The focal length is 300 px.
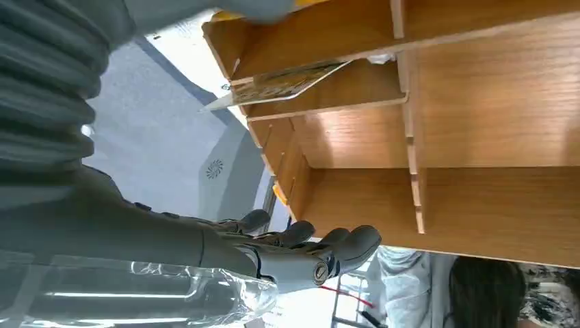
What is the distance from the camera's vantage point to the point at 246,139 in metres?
1.307

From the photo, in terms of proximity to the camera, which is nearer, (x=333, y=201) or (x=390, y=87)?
(x=390, y=87)

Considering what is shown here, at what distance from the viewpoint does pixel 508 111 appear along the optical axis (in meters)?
0.176

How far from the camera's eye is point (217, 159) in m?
1.304

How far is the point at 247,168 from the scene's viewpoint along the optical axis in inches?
51.48

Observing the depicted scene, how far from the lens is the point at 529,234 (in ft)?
0.585

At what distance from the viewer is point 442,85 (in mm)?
178

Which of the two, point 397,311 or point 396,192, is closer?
point 396,192

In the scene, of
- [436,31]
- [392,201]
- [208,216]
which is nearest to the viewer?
[436,31]

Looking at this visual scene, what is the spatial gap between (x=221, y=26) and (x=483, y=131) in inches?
6.97

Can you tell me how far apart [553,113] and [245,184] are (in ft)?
3.864

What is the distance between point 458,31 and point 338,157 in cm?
14.5

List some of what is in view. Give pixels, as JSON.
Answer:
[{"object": "card", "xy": [280, 85]}]

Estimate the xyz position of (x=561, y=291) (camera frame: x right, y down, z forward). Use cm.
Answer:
(53.5, 24.8, 58.1)

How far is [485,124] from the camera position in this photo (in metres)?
0.186

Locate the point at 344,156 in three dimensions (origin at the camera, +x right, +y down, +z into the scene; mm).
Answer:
(45, -9, 251)

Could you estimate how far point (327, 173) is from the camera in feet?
0.873

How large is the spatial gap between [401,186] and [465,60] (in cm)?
10.0
